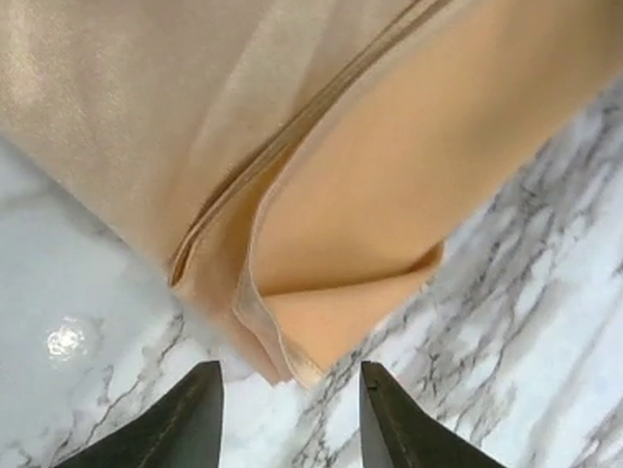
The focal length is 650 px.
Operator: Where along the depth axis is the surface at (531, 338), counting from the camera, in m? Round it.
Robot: 0.31 meters
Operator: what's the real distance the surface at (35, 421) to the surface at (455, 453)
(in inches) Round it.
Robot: 6 inches
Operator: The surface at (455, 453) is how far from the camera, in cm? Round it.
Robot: 9 centimeters
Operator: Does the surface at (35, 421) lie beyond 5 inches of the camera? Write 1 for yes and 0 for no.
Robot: 1
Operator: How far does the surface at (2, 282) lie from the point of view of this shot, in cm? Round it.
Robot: 18 centimeters
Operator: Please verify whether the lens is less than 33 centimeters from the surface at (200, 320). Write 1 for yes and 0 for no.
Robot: 1
